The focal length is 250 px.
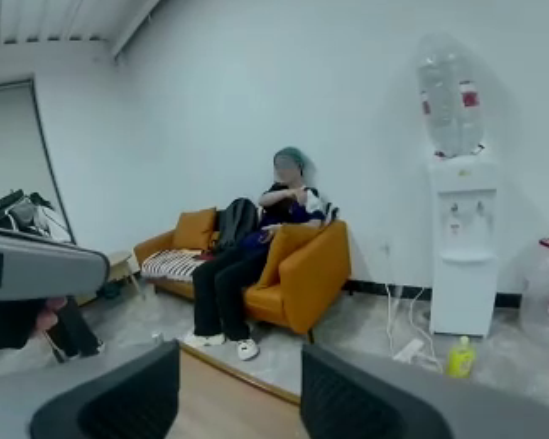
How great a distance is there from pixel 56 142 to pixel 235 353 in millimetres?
2661

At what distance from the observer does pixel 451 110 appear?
91.7cm

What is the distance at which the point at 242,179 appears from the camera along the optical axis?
198.2 centimetres

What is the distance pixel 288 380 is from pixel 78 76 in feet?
11.162

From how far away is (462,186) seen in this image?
36.90 inches

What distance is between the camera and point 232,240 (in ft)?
5.777

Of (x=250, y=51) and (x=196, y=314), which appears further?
(x=250, y=51)

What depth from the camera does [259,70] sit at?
1605 mm

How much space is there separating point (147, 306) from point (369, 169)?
207.1cm

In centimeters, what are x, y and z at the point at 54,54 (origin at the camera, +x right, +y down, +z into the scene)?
(-230.1, -184.6, 185.5)

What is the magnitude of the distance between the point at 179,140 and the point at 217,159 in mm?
545

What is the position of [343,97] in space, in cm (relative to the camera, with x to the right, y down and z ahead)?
(40.8, -69.5, 137.9)

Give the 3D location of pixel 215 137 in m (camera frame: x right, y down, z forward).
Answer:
(-0.480, -0.689, 2.021)

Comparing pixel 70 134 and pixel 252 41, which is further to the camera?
pixel 70 134

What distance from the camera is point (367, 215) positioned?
1531 millimetres

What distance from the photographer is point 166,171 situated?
101.19 inches

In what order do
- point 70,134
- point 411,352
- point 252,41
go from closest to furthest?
point 411,352 → point 252,41 → point 70,134

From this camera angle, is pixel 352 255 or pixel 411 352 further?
pixel 352 255

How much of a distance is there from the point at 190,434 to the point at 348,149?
4.906 feet

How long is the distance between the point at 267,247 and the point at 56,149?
2419 millimetres

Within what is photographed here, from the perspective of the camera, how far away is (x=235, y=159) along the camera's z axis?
1.958m

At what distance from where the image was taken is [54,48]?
183.7cm

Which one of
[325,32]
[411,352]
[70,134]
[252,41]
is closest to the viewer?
[411,352]
